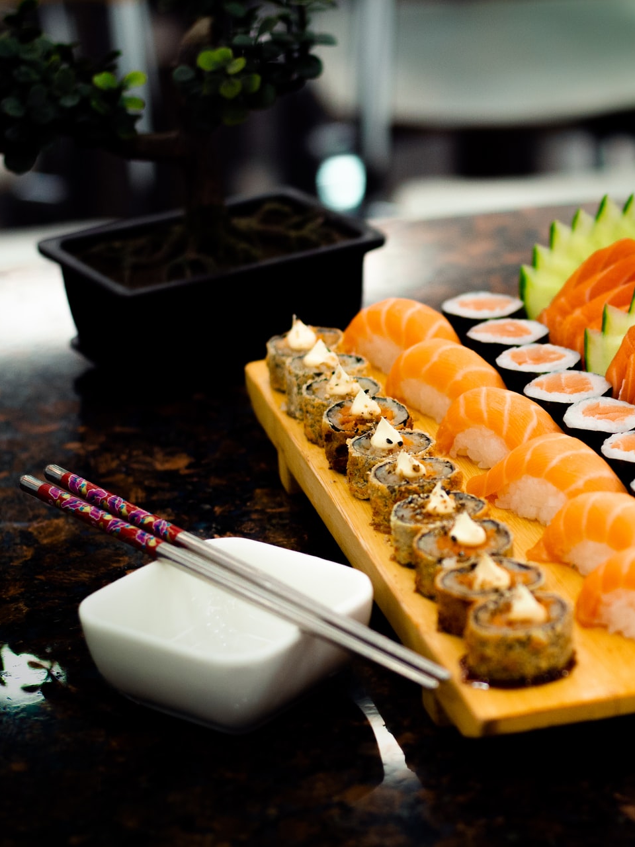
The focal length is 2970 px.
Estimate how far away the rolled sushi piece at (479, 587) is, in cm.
99.9
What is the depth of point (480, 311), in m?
1.24
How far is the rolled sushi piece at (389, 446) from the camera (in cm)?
109.2
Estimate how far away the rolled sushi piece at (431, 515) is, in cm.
104.3
